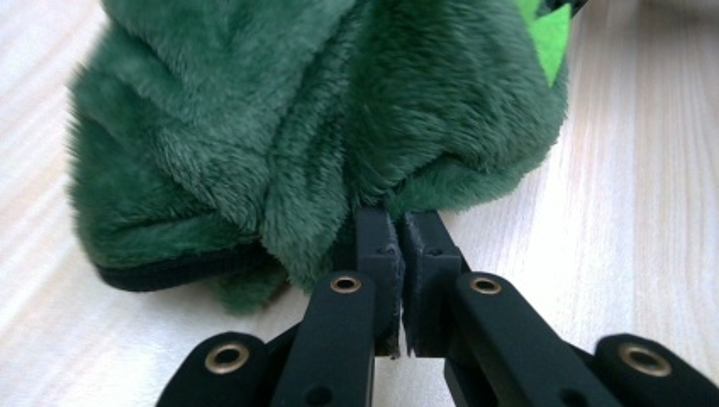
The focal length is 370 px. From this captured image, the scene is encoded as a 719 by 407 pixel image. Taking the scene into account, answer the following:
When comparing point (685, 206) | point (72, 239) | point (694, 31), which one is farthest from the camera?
point (694, 31)

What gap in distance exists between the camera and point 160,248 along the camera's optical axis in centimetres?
9.8

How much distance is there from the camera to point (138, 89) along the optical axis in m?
0.093

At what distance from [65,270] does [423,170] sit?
0.116 m

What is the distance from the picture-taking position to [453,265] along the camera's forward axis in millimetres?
75

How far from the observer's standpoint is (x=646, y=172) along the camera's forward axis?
0.158 meters

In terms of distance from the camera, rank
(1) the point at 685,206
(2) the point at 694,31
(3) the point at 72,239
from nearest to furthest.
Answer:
1. (3) the point at 72,239
2. (1) the point at 685,206
3. (2) the point at 694,31

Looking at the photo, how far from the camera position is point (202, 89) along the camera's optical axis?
0.313 ft

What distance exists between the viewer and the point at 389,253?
0.077m

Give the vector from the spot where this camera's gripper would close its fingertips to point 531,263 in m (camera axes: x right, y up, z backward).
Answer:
(0.053, -0.014, -0.020)

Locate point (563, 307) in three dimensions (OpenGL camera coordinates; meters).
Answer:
(0.071, -0.036, -0.127)

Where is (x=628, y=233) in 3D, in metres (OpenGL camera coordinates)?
(0.106, -0.012, -0.143)

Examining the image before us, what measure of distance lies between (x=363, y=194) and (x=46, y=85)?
14.7 centimetres

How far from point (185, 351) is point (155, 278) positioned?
0.025m

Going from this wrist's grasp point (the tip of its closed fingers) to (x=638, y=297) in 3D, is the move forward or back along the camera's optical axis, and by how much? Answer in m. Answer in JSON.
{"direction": "forward", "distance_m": 0.018}

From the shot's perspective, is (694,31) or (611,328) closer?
(611,328)

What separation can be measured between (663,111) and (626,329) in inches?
4.55

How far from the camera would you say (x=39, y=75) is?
150 mm

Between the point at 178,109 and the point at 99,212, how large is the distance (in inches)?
1.27

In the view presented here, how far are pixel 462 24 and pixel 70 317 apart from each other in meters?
0.135

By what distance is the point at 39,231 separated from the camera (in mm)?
121

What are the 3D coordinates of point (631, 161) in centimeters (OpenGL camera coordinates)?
(11.9, 1.8, -16.0)

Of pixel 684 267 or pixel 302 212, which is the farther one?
pixel 684 267

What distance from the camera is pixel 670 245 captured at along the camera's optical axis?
14.3cm

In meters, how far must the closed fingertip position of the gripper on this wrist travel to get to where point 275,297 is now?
0.043

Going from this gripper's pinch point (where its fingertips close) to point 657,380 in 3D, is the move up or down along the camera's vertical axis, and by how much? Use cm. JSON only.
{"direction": "down", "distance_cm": 1.7}

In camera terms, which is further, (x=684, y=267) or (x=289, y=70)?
(x=684, y=267)
